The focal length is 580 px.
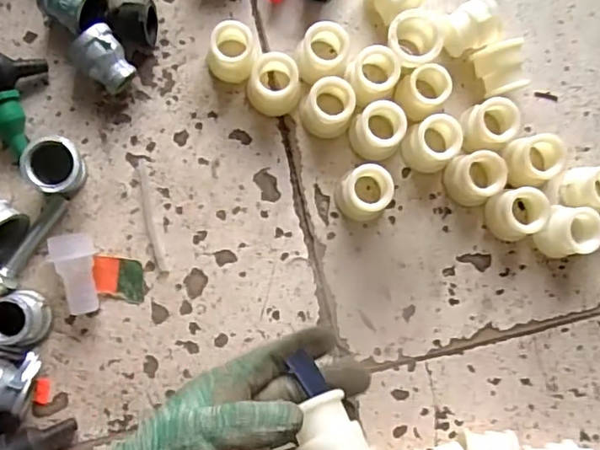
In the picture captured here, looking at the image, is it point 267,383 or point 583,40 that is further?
point 583,40

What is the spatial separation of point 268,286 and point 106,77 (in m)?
0.203

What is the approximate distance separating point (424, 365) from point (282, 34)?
29.5cm

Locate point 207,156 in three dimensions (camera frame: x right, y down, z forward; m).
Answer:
(-0.075, -0.055, 0.466)

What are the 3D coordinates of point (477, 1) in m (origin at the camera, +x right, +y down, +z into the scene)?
(0.144, -0.182, 0.469)

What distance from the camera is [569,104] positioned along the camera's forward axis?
0.498 metres

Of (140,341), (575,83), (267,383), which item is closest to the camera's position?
(267,383)

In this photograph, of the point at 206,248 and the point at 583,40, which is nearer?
the point at 206,248

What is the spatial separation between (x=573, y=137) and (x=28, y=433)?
0.493 m

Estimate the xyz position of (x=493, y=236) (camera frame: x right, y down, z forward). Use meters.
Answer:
(0.161, 0.009, 0.480)

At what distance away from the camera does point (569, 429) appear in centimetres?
47.0

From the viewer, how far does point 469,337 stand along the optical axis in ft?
1.547

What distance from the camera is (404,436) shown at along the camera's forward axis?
0.459 meters

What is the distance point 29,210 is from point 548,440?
44.9 cm

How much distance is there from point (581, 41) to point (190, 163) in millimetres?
355

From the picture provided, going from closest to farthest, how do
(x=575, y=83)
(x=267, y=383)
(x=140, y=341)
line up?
(x=267, y=383) → (x=140, y=341) → (x=575, y=83)

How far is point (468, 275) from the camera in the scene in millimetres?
477

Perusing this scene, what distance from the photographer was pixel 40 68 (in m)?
0.448

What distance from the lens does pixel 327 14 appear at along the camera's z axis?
1.607ft

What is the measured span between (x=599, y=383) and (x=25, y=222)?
1.561 ft

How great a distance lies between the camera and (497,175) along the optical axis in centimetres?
45.3

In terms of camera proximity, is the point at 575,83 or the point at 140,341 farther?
the point at 575,83

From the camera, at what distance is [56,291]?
44.7cm
